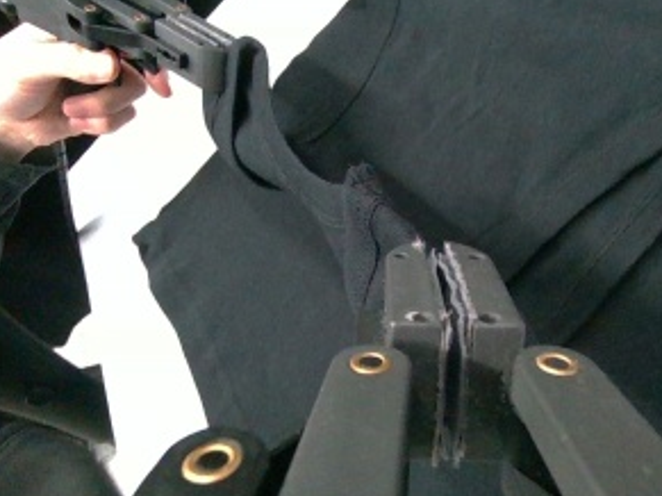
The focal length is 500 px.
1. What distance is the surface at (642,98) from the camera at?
17.4 centimetres.
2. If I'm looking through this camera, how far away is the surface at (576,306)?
15.6 centimetres.
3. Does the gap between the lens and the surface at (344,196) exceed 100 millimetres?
Yes.
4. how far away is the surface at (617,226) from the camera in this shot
15.9 centimetres.
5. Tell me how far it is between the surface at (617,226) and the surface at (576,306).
3.2 centimetres.
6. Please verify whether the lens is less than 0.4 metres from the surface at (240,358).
Yes.
